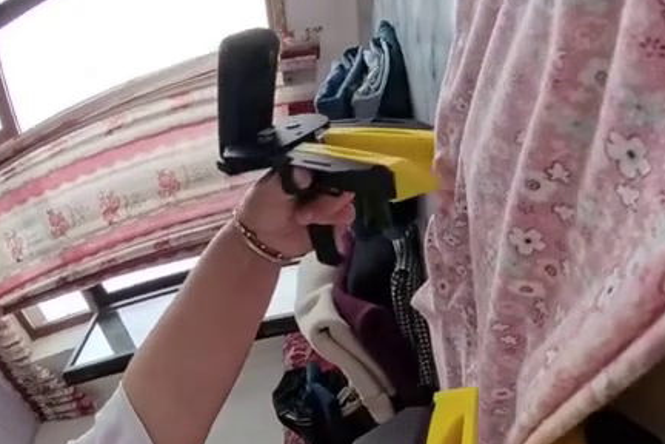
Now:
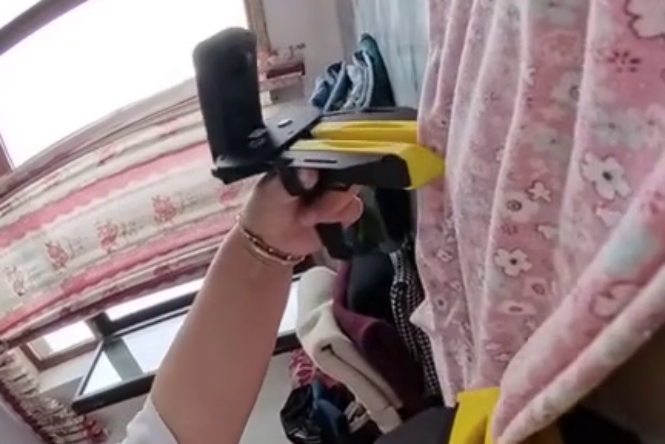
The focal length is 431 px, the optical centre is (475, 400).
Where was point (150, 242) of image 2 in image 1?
[151, 216]
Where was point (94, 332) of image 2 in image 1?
[90, 303]
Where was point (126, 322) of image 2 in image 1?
[122, 295]
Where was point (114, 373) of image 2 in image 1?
[107, 346]
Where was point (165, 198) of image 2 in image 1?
[170, 172]
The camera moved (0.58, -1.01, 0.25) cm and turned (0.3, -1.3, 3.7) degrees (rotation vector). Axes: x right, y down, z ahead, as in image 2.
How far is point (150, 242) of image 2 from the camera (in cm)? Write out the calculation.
Match in image 1: (151, 216)
Lens distortion: too large to triangulate
Estimated depth ≈ 162.4 cm
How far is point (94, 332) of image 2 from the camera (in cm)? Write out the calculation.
Match in image 1: (90, 303)
Lens distortion: too large to triangulate
Estimated depth ≈ 193.8 cm
